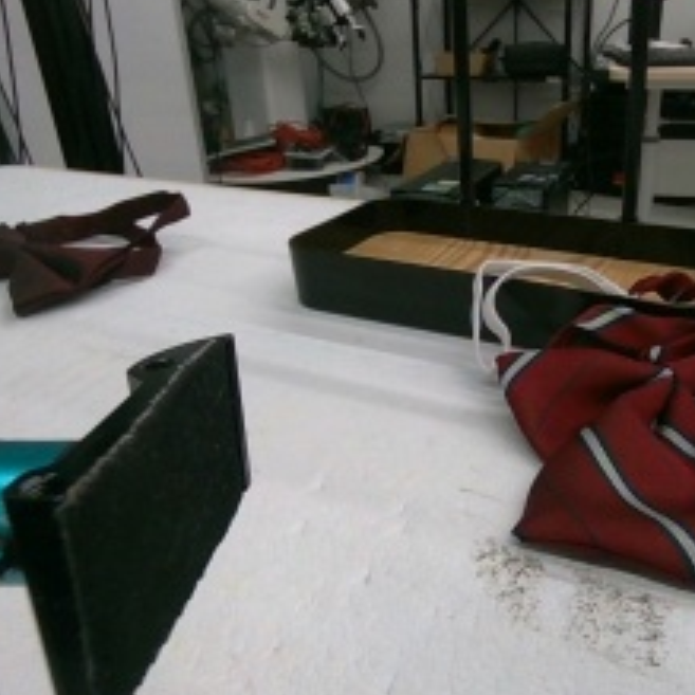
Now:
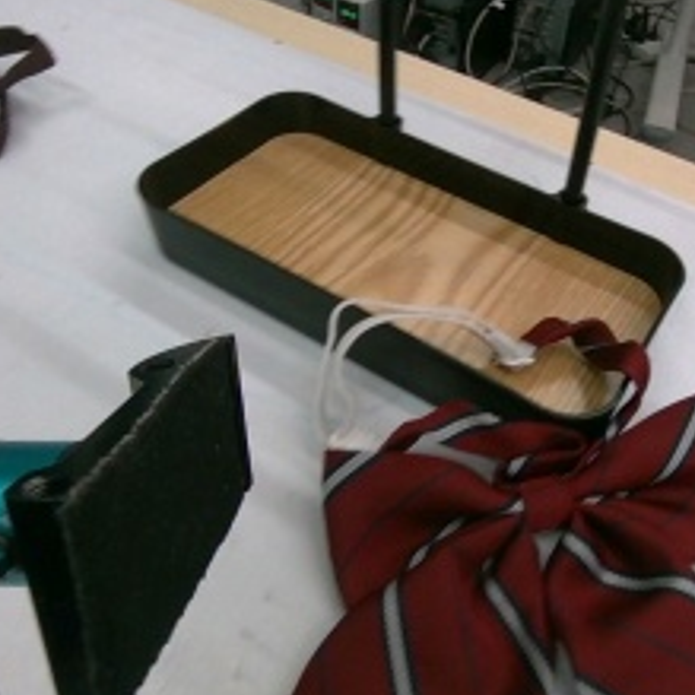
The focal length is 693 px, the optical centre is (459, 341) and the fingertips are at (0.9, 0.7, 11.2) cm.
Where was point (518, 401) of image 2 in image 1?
[644, 304]
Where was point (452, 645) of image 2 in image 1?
[652, 458]
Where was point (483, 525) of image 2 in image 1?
[646, 386]
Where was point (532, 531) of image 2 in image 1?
[687, 389]
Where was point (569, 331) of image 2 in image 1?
[660, 283]
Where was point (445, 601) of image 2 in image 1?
[635, 431]
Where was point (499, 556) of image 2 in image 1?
[666, 409]
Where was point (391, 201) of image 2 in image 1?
[488, 248]
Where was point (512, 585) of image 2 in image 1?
[684, 426]
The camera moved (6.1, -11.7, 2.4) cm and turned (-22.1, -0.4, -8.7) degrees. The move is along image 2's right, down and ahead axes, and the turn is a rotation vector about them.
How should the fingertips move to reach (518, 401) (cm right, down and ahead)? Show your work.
Same point in image 1: (644, 304)
Lens distortion: small
With the camera's turn undone = (644, 304) rotated by (22.1, 0.4, 8.7) degrees = (692, 50)
Parallax in y = 50 - 401 = -351 px
Pixels from centre = 50 - 341 = -291 px
Depth = (focal length × move down - pixels from centre × move ahead) / parallax = (693 × (-11.7) - (-291) × 2.4) / (-351) = (-8108.1 - (-698.4)) / (-351) = -7409.7 / (-351) = 21.1 cm
Right of the camera = (x - centre x) × depth / focal length = (518 - 459) × 21.1 / 693 = 1.8 cm
Down from the camera = (y - centre y) × depth / focal length = (401 - 341) × 21.1 / 693 = 1.8 cm
Offset = (right, down, depth) - fingertips = (1.8, 1.8, 21.1) - (0.9, 0.7, 11.2) = (0.9, 1.1, 9.9) cm
Is that point where the fingertips would close? no
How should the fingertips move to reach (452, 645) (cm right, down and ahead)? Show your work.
Same point in image 1: (652, 458)
Lens distortion: small
With the camera's turn undone = (652, 458) rotated by (22.1, 0.4, 8.7) degrees = (658, 217)
Parallax in y = 217 - 645 = -428 px
Pixels from centre = 217 - 341 = -124 px
Depth = (focal length × move down - pixels from centre × move ahead) / parallax = (693 × (-11.7) - (-124) × 2.4) / (-428) = (-8108.1 - (-297.6)) / (-428) = -7810.5 / (-428) = 18.2 cm
Right of the camera = (x - centre x) × depth / focal length = (452 - 459) × 18.2 / 693 = -0.2 cm
Down from the camera = (y - centre y) × depth / focal length = (645 - 341) × 18.2 / 693 = 8.0 cm
Offset = (right, down, depth) - fingertips = (-0.2, 8.0, 18.2) - (0.9, 0.7, 11.2) = (-1.1, 7.3, 7.0) cm
Is that point where the fingertips would close? no
